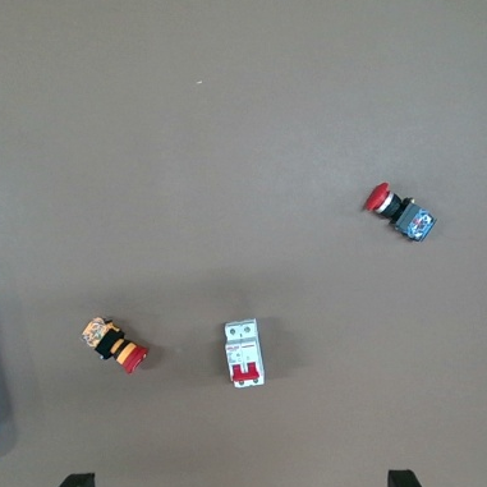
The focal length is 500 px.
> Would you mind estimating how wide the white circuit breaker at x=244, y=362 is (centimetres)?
3.8
